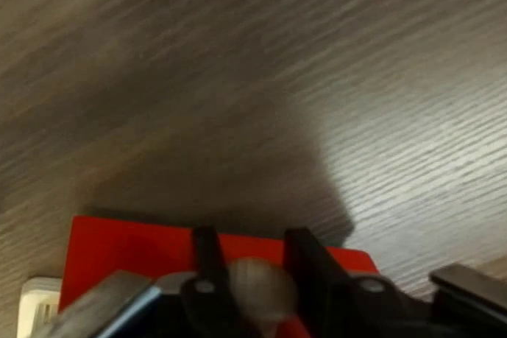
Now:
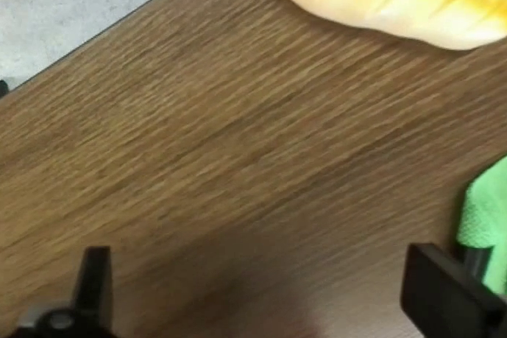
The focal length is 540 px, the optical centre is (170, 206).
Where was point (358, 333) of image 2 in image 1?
[427, 115]
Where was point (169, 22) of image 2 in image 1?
out of view
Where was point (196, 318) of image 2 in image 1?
[171, 94]
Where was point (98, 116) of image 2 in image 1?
out of view
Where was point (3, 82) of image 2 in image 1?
out of view
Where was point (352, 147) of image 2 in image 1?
out of view
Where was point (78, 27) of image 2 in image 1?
out of view
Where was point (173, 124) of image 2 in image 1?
out of view
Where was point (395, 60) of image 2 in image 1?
out of view
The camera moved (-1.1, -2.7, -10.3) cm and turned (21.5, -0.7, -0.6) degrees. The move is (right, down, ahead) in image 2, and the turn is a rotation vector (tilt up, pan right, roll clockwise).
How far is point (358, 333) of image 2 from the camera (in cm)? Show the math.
Same point in image 1: (427, 115)
Lens distortion: small
Corrected for the turn = (427, 115) rotated by (-21.5, 0.7, 0.6) degrees = (437, 323)
Disparity in x = 437 - 358 = 79 px
Pixels from centre = 437 - 170 = 267 px
Depth = (focal length · move right - pixels from centre · move ahead) / disparity = (540 · (-1.1) - 267 · (-10.3)) / 79 = (-594 - (-2750.1)) / 79 = 2156.1 / 79 = 27.3 cm
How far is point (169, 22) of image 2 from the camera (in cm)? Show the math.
Same point in image 1: out of view, so can't triangulate
Depth ≈ 23.0 cm
